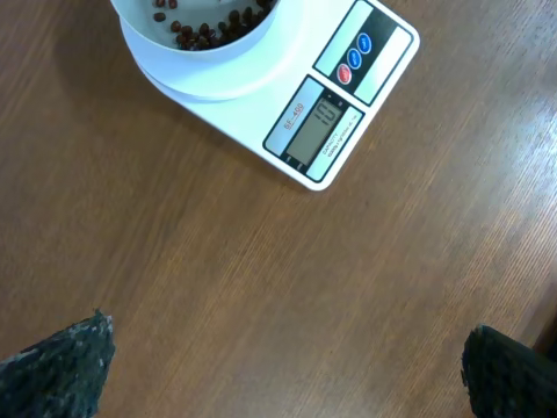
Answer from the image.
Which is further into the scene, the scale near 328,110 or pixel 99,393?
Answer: I'd go with the scale near 328,110.
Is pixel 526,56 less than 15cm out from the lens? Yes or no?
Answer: no
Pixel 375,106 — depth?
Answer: It's roughly 29.7cm from the lens.
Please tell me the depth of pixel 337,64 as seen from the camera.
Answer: Estimated at 29.4cm.
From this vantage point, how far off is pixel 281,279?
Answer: Roughly 31.5cm.
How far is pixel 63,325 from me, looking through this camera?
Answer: The depth is 32.9cm.
